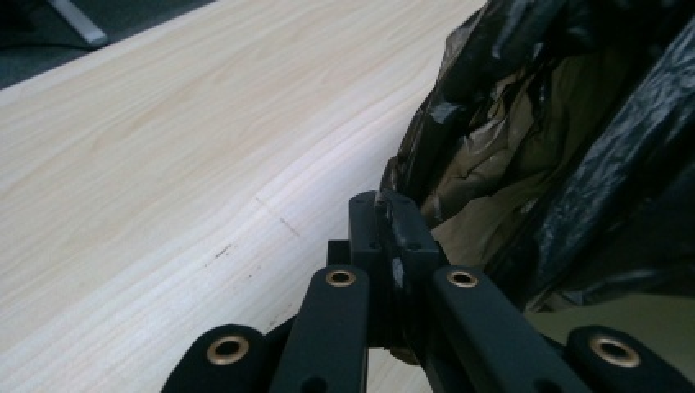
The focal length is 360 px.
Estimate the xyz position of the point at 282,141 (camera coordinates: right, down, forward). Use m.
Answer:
(-0.053, -0.045, 0.291)

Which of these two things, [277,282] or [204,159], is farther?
[204,159]

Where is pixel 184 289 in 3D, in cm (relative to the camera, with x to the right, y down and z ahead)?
(-10.2, 5.8, 22.2)

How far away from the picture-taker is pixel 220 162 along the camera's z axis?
10.88 inches

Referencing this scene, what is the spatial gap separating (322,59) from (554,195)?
1.014 ft

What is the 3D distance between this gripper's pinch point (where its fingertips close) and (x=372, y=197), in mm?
16

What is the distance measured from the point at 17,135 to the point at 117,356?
209 mm

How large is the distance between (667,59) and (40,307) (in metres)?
0.301

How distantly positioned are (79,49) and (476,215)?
1752 millimetres

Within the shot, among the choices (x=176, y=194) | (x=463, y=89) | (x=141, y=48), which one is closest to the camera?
(x=463, y=89)

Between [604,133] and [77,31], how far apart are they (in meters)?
1.847

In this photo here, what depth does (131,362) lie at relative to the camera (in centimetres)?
19.8

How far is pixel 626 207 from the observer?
0.257ft

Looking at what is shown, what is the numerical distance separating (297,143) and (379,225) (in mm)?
206

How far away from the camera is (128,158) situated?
0.275 metres

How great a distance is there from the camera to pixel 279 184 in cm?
26.9

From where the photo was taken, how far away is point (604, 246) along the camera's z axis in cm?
8.3

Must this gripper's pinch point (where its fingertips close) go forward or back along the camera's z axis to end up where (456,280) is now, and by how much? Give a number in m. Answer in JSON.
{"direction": "back", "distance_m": 0.041}

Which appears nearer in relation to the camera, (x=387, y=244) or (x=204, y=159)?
(x=387, y=244)

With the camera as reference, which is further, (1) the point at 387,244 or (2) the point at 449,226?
(2) the point at 449,226

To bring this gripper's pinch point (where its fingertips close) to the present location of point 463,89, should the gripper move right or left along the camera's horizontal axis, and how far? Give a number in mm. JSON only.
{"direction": "right", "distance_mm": 26}

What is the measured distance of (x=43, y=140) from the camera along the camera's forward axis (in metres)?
0.280

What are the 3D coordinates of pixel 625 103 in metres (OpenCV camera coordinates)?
(0.058, -0.020, 0.074)

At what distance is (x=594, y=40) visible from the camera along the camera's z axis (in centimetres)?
8.5

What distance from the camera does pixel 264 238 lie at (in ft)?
0.799

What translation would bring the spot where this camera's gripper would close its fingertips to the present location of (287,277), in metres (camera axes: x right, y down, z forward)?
(-0.048, 0.045, 0.116)

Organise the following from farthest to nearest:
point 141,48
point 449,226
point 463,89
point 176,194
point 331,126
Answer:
point 141,48 > point 331,126 > point 176,194 > point 449,226 > point 463,89
